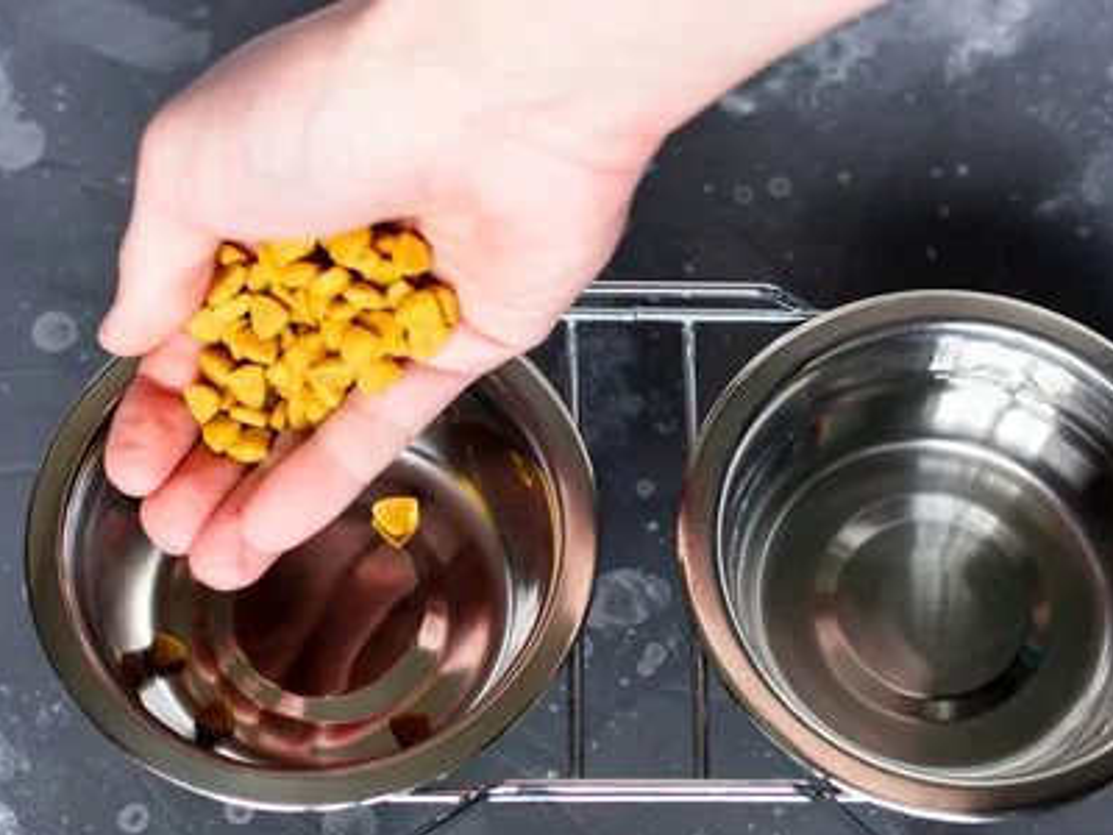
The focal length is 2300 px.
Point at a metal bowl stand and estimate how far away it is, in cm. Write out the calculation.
Pixel: (702, 777)
Endpoints: (613, 800), (713, 288)
Span in pixels = √((713 - 613)² + (800 - 288)²) = 522 px
True span ≈ 14.0 cm
Depth = focal length × true span / span in pixels = 2300 × 14.0 / 522 = 61.7 cm
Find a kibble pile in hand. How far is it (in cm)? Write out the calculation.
Pixel: (310, 332)
Endpoints: (187, 404), (432, 260)
Span in pixels = √((432 - 187)² + (404 - 260)²) = 284 px
True span ≈ 6.8 cm
Depth = focal length × true span / span in pixels = 2300 × 6.8 / 284 = 55.1 cm
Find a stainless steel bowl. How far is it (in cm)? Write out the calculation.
Pixel: (329, 610)
Endpoints: (51, 655), (591, 560)
Span in pixels = √((591 - 51)² + (655 - 560)²) = 548 px
True span ≈ 13.9 cm
Depth = focal length × true span / span in pixels = 2300 × 13.9 / 548 = 58.3 cm
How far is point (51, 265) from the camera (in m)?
0.668
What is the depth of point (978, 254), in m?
0.678
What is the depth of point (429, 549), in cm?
60.8
